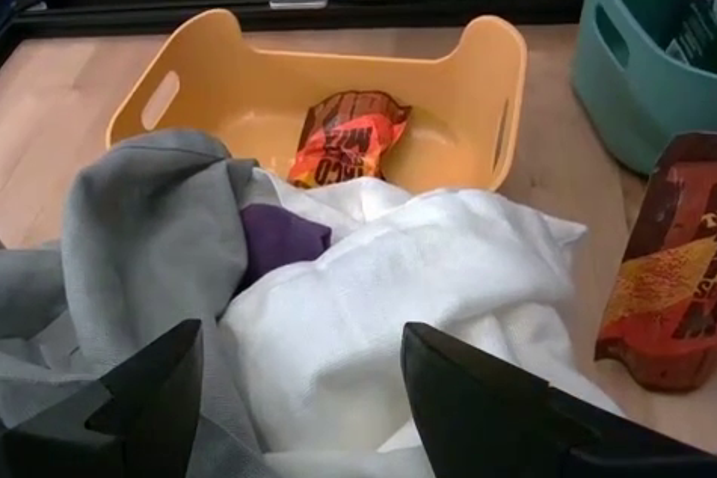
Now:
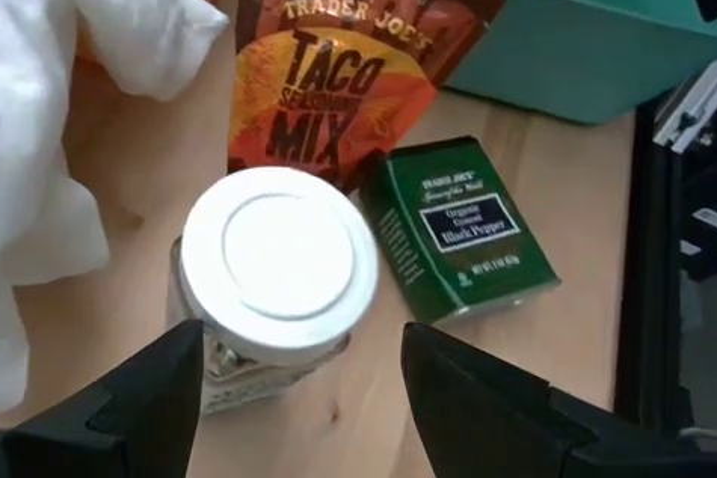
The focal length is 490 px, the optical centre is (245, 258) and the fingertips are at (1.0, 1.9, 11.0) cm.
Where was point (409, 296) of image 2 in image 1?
out of view
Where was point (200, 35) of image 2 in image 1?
[565, 249]
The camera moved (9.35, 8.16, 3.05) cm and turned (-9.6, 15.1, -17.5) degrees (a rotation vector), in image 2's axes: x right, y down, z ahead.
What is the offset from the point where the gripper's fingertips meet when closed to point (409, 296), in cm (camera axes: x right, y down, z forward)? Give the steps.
Same point in image 1: out of view, so can't triangulate
Depth: about 22.5 cm
Right of the camera = (x - centre x) * depth / focal length = (409 - 245) * 22.5 / 490 = 7.5 cm
Down from the camera = (y - centre y) * depth / focal length = (296 - 258) * 22.5 / 490 = 1.7 cm
From the fingertips = (right, down, depth) - fingertips = (7.5, 1.7, 22.5) - (1.0, 1.9, 11.0) = (6.5, -0.2, 11.5) cm
Is that point where the fingertips would close? no
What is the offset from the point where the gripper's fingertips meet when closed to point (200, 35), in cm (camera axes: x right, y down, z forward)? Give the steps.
Same point in image 1: (565, 249)
Lens distortion: small
Corrected for the turn = (565, 249) rotated by (9.6, -15.1, 17.5) degrees = (408, 241)
Shift in x = 408 - 200 = 208 px
Pixels from centre = 408 - 245 = 163 px
Depth = (focal length * move right - pixels from centre * move ahead) / shift = (490 * 9.35 - 163 * 3.05) / 208 = (4581.5 - 497.15) / 208 = 4084.35 / 208 = 19.6 cm
Right of the camera = (x - centre x) * depth / focal length = (200 - 245) * 19.6 / 490 = -1.8 cm
Down from the camera = (y - centre y) * depth / focal length = (35 - 258) * 19.6 / 490 = -8.9 cm
From the fingertips = (right, down, depth) - fingertips = (-1.8, -8.9, 19.6) - (1.0, 1.9, 11.0) = (-2.8, -10.8, 8.6) cm
Is that point where the fingertips would close? no
